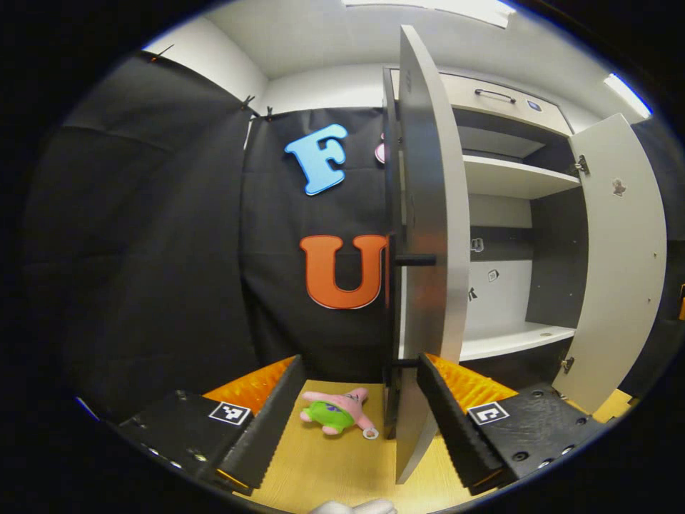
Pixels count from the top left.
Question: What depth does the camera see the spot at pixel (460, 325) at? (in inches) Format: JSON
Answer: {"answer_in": 5.0}

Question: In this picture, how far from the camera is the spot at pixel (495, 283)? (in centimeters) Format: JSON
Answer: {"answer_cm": 61.7}

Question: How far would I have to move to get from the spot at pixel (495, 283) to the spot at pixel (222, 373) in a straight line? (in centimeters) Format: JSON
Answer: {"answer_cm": 103.2}

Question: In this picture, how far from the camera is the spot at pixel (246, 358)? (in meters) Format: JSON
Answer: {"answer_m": 0.783}

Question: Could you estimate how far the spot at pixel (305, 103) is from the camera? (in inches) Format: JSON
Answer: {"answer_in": 36.5}

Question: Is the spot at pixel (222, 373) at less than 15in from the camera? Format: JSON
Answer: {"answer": false}

